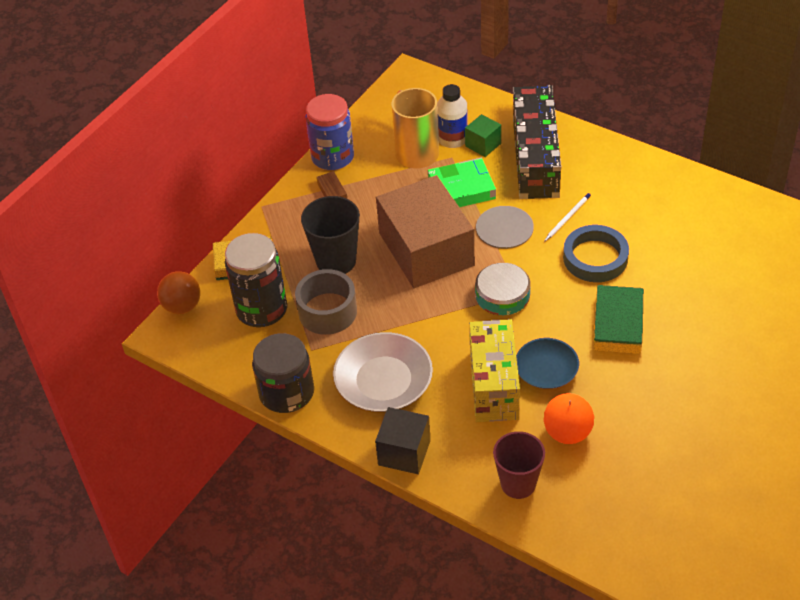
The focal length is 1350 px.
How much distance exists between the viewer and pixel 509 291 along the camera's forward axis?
2.052 meters

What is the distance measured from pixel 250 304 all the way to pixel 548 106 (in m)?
0.626

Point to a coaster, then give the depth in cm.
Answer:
[504,227], 218.3 cm

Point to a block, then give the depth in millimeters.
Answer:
[331,185], 2249 millimeters

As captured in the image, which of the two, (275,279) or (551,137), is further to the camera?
(551,137)

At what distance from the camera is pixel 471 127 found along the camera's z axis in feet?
7.496

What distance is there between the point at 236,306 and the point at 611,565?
689mm

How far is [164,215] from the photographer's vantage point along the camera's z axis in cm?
245.0

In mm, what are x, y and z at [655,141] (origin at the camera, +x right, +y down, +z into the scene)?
(690, -428, 3635)

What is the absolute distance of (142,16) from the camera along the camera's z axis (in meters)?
4.120

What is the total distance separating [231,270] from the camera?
78.64 inches

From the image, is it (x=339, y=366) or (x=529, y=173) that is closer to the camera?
(x=339, y=366)

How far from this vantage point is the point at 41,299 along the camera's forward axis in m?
2.238

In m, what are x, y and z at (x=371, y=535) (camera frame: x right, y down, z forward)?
(-0.061, 0.505, 2.886)

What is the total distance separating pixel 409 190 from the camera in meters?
2.135

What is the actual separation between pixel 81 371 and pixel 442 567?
89.0 cm

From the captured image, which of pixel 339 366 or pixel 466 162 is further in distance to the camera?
pixel 466 162

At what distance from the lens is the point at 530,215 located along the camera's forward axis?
2.204m

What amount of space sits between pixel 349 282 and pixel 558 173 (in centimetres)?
39.7
